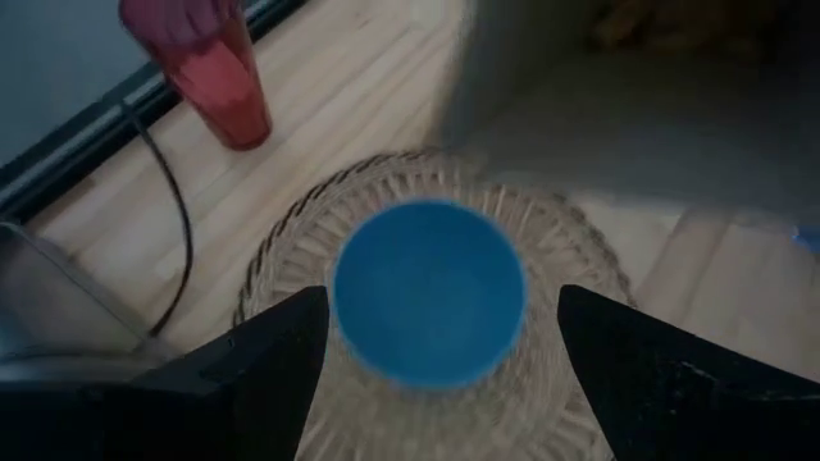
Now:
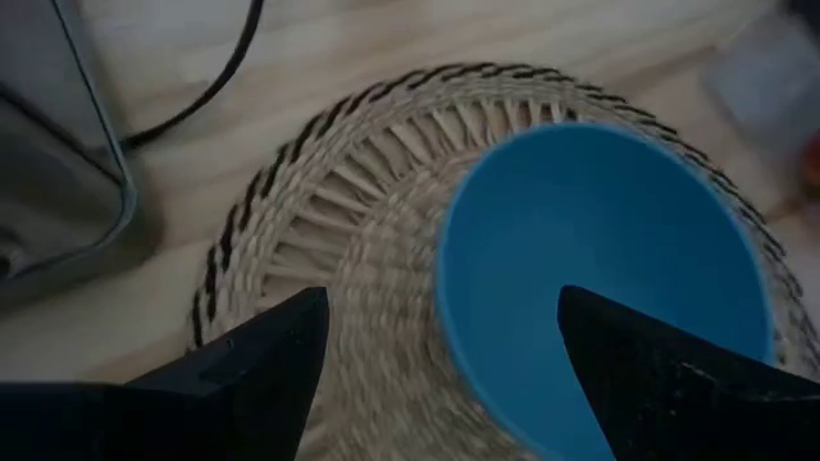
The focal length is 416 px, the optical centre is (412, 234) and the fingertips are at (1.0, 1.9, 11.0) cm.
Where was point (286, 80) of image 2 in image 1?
[223, 248]
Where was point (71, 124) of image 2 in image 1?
[111, 341]
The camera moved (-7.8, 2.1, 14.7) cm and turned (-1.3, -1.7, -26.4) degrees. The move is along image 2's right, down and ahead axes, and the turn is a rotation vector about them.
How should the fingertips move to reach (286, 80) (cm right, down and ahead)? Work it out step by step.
Same point in image 1: (223, 248)
Lens distortion: small
Corrected for the turn = (223, 248) rotated by (1.3, 1.7, 26.4) degrees = (252, 157)
Parallax in y = 157 - 80 = 77 px
Pixels from centre = 157 - 234 = -77 px
Depth = (focal length · move down - pixels from centre · move ahead) / parallax = (416 · 2.1 - (-77) · 14.7) / 77 = (873.6 - (-1131.9)) / 77 = 2005.5 / 77 = 26.0 cm
Right of the camera = (x - centre x) · depth / focal length = (286 - 412) · 26.0 / 416 = -7.9 cm
Down from the camera = (y - centre y) · depth / focal length = (80 - 234) · 26.0 / 416 = -9.6 cm
Offset = (right, down, depth) - fingertips = (-7.9, -9.6, 26.0) - (1.0, 1.9, 11.0) = (-8.9, -11.5, 15.0) cm
Between the fingers? no
